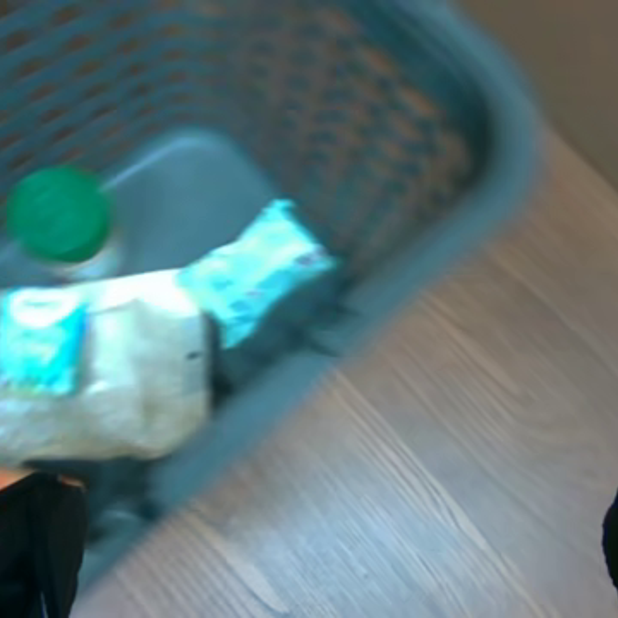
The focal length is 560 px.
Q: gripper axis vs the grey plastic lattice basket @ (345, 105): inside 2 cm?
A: No.
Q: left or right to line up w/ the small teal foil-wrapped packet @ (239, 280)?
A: left
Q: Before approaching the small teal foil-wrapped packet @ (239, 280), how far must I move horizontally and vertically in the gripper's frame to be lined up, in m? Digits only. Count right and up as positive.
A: -0.080, -0.105
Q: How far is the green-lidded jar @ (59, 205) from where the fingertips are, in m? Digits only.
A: 0.365
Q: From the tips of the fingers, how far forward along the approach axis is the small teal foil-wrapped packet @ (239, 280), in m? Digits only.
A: 0.346
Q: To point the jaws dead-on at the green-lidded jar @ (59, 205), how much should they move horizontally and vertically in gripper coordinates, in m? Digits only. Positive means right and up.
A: -0.194, -0.032
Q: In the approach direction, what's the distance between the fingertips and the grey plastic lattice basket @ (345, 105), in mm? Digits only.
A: 313
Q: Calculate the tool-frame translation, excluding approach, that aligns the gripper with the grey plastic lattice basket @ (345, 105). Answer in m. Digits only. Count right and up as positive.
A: 0.005, 0.032
